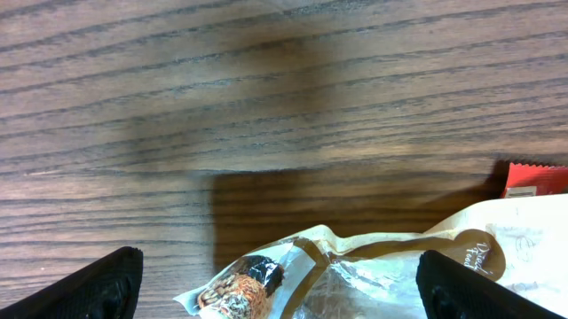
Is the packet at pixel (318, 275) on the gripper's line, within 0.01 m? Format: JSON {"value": false}
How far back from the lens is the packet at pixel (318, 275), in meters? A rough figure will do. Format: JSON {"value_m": 0.11}
